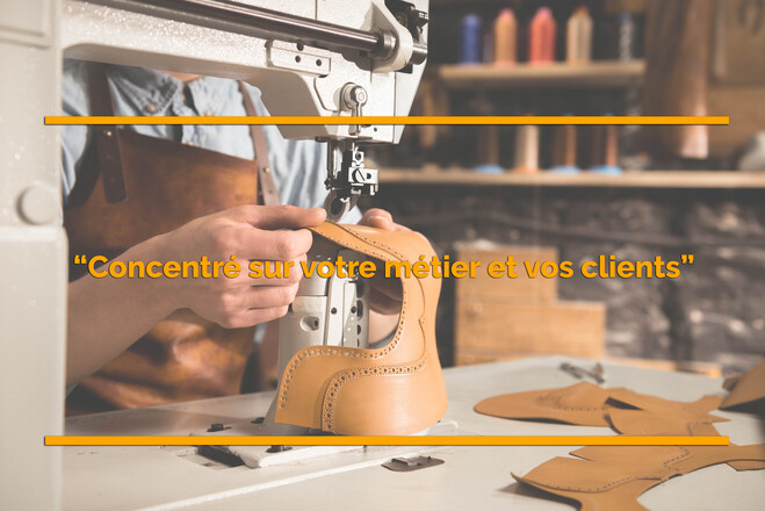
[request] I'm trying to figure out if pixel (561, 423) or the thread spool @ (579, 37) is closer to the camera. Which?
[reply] The closer one is pixel (561, 423).
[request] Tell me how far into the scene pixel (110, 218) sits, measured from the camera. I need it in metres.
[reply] About 1.55m.
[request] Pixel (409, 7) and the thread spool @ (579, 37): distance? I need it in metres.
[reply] Roughly 1.81m in a straight line.
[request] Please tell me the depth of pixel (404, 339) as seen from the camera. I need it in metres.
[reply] Pixel (404, 339) sits about 1.32m away.
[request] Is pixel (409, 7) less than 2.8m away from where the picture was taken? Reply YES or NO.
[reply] YES.
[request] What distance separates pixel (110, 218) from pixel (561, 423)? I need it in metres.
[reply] Close to 0.72m.
